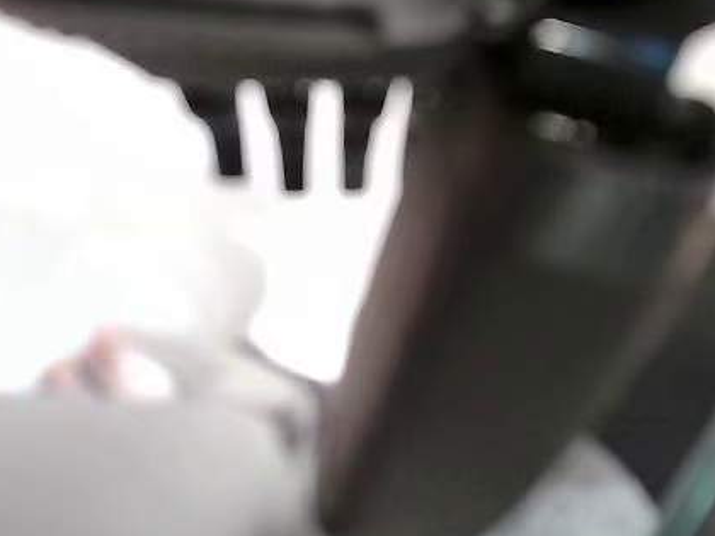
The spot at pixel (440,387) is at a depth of 0.07 m.
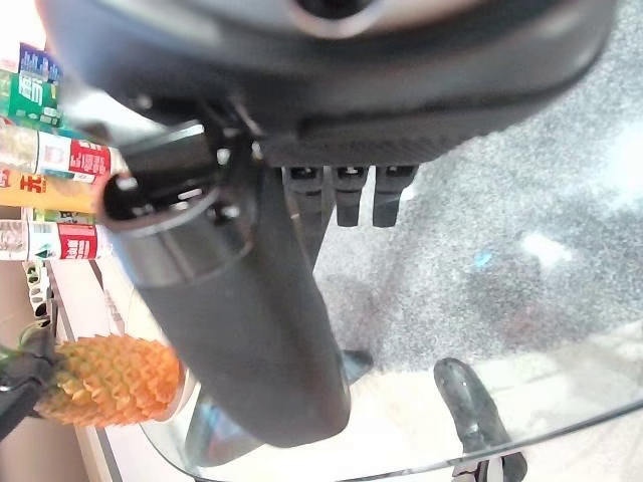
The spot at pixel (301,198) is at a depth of 0.13 m.
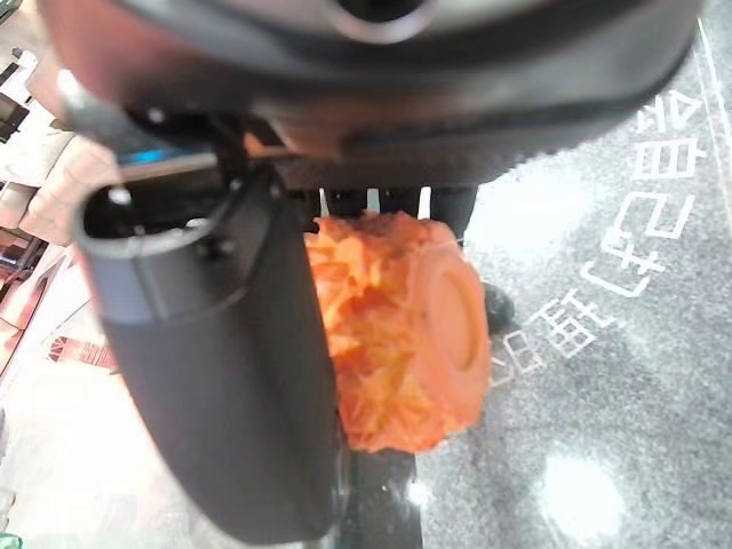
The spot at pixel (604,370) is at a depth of 0.15 m.
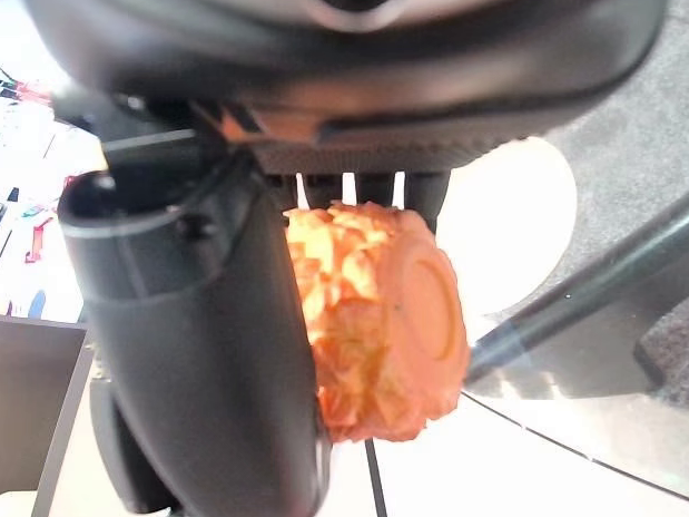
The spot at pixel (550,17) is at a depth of 0.04 m.
